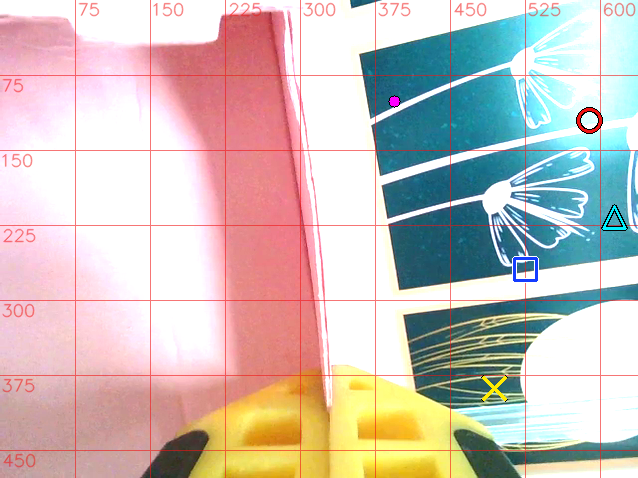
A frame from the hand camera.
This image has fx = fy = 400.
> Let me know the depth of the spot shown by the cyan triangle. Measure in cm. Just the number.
47.6
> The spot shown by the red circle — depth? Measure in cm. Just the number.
42.8
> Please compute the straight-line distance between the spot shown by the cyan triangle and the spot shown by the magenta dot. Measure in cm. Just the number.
30.7
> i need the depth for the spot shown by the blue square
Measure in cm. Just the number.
52.0
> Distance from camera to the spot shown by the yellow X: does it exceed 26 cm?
yes
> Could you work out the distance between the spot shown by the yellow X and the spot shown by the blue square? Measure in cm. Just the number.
22.4
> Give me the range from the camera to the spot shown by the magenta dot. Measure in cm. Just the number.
43.6
